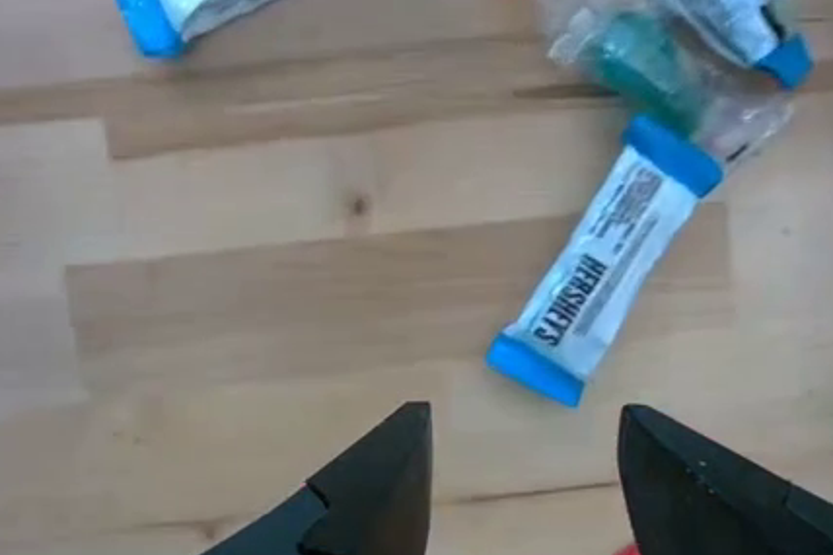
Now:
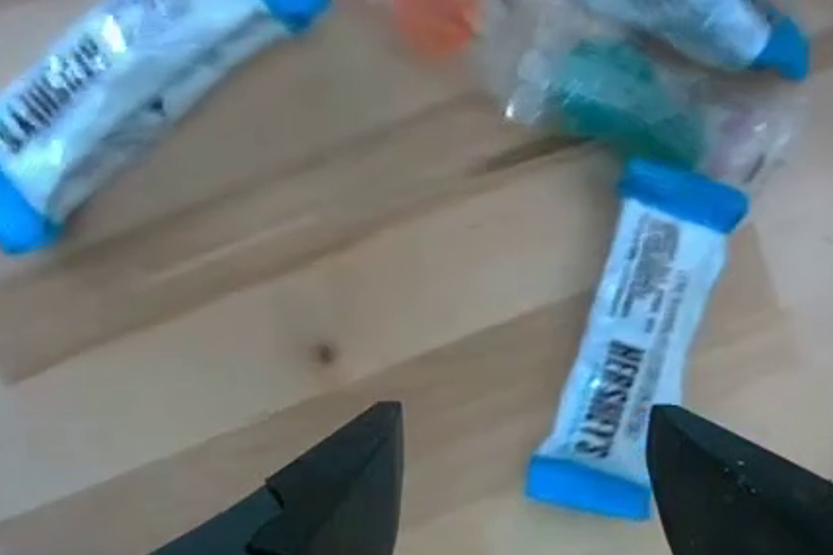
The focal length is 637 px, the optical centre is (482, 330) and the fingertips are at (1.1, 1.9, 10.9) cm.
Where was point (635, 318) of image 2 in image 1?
[608, 240]
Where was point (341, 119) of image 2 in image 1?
[421, 24]
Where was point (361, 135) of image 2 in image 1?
[433, 40]
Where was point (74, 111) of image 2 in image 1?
out of view
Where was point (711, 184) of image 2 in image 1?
[698, 153]
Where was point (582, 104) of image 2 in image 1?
[611, 61]
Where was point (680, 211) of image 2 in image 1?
[666, 167]
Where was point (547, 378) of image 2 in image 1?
[525, 276]
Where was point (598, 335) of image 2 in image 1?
[575, 248]
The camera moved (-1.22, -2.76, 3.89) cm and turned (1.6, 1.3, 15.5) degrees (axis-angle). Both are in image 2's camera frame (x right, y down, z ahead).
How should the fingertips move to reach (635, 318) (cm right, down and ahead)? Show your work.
Same point in image 1: (608, 240)
Lens distortion: small
Without the rotation = (608, 240) rotated by (-1.6, -1.3, -15.5) degrees = (567, 230)
Parallax in y = 230 - 318 = -88 px
Pixels from centre = 230 - 330 = -100 px
Depth = (focal length * move down - pixels from centre * move ahead) / parallax = (637 * (-2.76) - (-100) * 3.89) / (-88) = (-1758.12 - (-389)) / (-88) = -1369.12 / (-88) = 15.6 cm
Right of the camera = (x - centre x) * depth / focal length = (635 - 482) * 15.6 / 637 = 3.7 cm
Down from the camera = (y - centre y) * depth / focal length = (318 - 330) * 15.6 / 637 = -0.3 cm
From the fingertips = (right, down, depth) - fingertips = (3.7, -0.3, 15.6) - (1.1, 1.9, 10.9) = (2.6, -2.2, 4.7) cm
Between the fingers? no
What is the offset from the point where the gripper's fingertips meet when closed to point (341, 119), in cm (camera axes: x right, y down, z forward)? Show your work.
Same point in image 1: (421, 24)
Lens distortion: small
Without the rotation = (421, 24) rotated by (-1.6, -1.3, -15.5) degrees = (331, 73)
Parallax in y = 73 - 119 = -46 px
Pixels from centre = 73 - 330 = -257 px
Depth = (focal length * move down - pixels from centre * move ahead) / parallax = (637 * (-2.76) - (-257) * 3.89) / (-46) = (-1758.12 - (-999.73)) / (-46) = -758.39 / (-46) = 16.5 cm
Right of the camera = (x - centre x) * depth / focal length = (341 - 482) * 16.5 / 637 = -3.7 cm
Down from the camera = (y - centre y) * depth / focal length = (119 - 330) * 16.5 / 637 = -5.5 cm
From the fingertips = (right, down, depth) - fingertips = (-3.7, -5.5, 16.5) - (1.1, 1.9, 10.9) = (-4.8, -7.4, 5.6) cm
Between the fingers? no
